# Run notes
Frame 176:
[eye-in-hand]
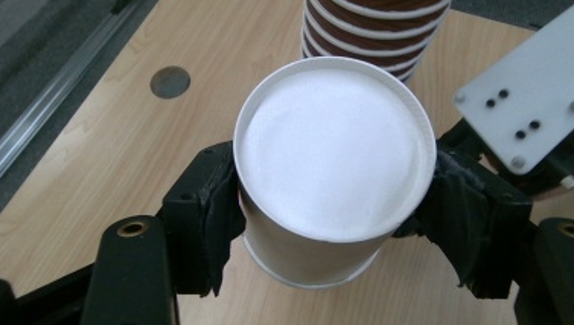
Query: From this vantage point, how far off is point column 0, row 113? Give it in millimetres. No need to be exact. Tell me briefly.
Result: 1143 mm from the camera.
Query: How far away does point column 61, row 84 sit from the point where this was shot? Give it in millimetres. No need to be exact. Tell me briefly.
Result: 1123 mm, roughly.
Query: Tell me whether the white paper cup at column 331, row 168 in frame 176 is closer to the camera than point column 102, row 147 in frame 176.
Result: Yep.
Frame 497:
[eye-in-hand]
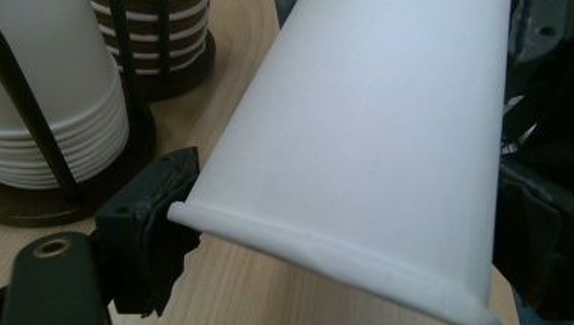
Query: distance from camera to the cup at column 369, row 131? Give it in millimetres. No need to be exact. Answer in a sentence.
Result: I'd say 62 mm.
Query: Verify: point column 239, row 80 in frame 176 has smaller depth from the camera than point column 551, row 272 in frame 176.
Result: Nope.
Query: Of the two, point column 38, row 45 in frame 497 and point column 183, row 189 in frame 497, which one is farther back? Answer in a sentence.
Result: Point column 38, row 45 in frame 497 is further.
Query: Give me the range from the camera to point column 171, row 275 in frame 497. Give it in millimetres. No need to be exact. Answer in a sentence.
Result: I'd say 80 mm.
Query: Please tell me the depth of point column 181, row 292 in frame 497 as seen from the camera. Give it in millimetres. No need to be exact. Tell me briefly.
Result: About 171 mm.
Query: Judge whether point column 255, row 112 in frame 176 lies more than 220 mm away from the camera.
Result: Nope.
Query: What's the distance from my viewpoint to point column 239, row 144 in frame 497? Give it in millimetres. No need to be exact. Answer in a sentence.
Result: I'd estimate 71 mm.
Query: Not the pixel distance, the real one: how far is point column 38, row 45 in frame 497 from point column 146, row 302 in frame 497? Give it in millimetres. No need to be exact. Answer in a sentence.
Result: That's roughly 108 mm.
